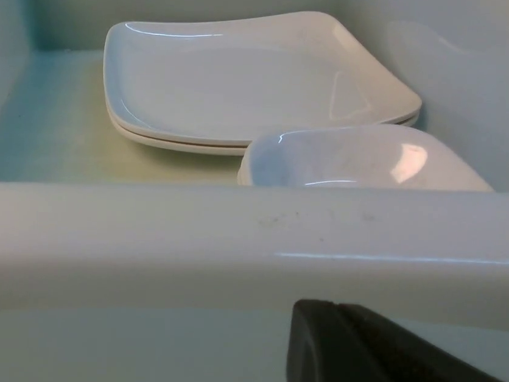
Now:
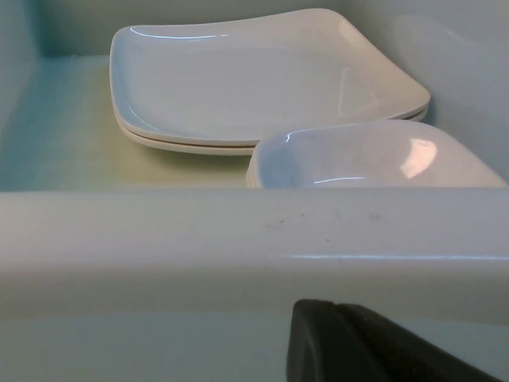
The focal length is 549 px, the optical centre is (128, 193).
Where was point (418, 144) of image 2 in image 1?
[409, 149]
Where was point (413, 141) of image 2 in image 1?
[404, 146]
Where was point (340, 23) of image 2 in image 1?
[334, 27]
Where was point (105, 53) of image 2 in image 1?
[99, 48]
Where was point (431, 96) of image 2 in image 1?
[423, 102]
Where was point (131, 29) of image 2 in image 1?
[126, 25]
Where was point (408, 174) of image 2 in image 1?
[399, 179]
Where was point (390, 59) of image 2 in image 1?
[383, 64]
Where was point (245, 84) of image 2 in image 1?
[238, 84]
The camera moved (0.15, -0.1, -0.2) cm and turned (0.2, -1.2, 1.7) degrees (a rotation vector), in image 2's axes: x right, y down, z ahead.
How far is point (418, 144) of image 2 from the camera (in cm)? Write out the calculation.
In image 1: (409, 149)
Lens distortion: small
Corrected for the turn = (409, 149) rotated by (-0.2, 1.2, -1.7) degrees = (422, 142)
Shift in x = 422 − 418 = 4 px, too small to triangulate
Depth by eye ≈ 33.4 cm
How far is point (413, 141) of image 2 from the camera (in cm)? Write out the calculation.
In image 1: (404, 146)
Lens distortion: small
Corrected for the turn = (404, 146) rotated by (-0.2, 1.2, -1.7) degrees = (417, 139)
Shift in x = 417 − 413 = 4 px, too small to triangulate
Depth by eye ≈ 33.7 cm
